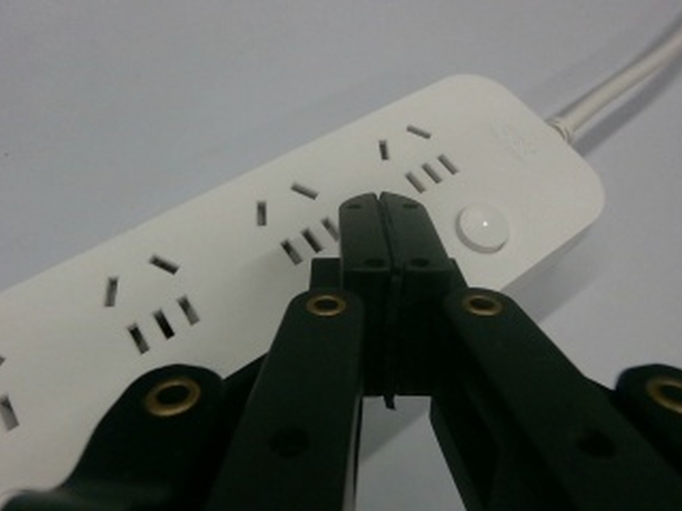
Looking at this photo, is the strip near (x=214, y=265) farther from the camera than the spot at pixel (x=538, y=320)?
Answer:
nope
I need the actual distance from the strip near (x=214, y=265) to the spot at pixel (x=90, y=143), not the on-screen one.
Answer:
approx. 9.3 centimeters
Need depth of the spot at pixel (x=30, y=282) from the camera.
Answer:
approx. 11.3 centimeters
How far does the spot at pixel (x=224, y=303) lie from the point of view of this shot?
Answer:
approx. 11.4 centimeters
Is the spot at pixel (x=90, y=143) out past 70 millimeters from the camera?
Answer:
yep
